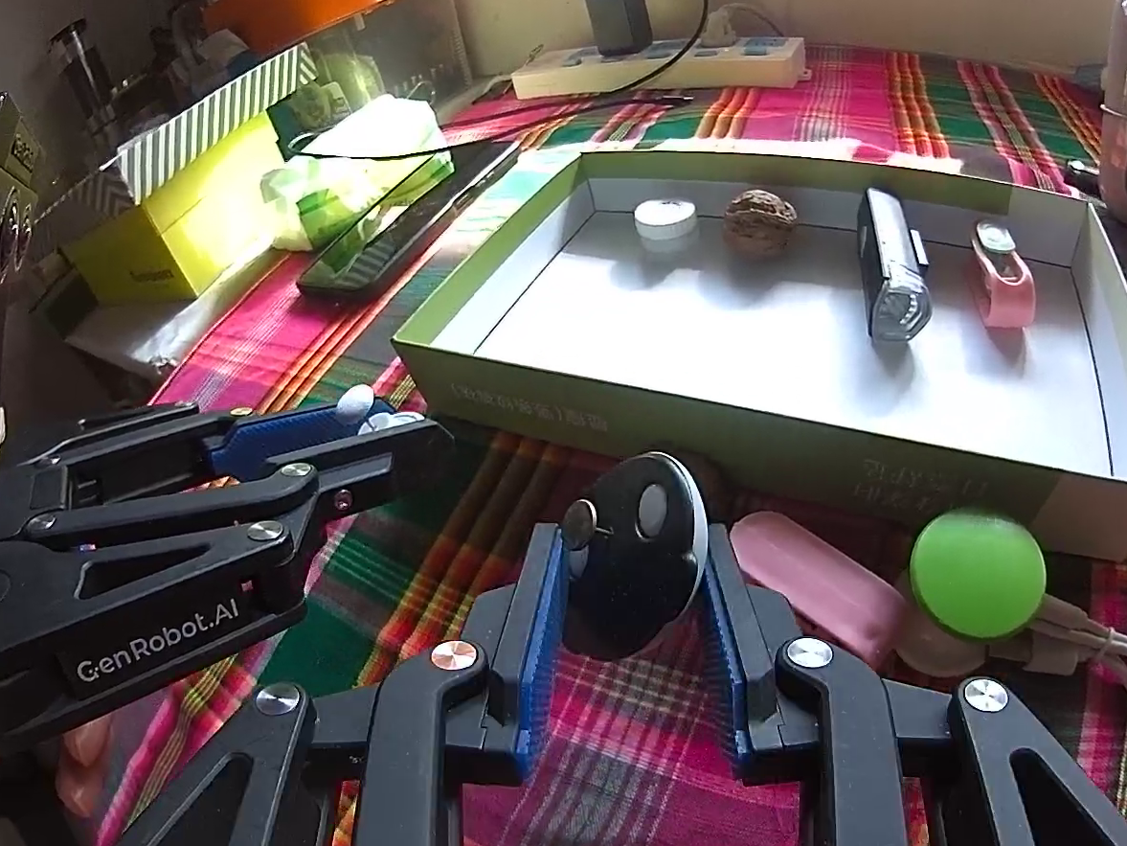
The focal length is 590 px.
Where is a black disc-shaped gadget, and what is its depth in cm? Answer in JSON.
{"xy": [636, 565], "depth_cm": 10.6}
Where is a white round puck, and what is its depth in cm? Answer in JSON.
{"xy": [664, 219], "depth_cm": 24.5}
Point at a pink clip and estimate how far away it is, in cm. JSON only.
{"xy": [1004, 277], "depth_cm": 18.3}
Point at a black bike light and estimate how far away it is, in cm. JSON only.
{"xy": [890, 277], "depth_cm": 17.9}
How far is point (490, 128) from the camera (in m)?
0.452
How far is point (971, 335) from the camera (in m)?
0.190
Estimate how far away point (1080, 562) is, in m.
0.125
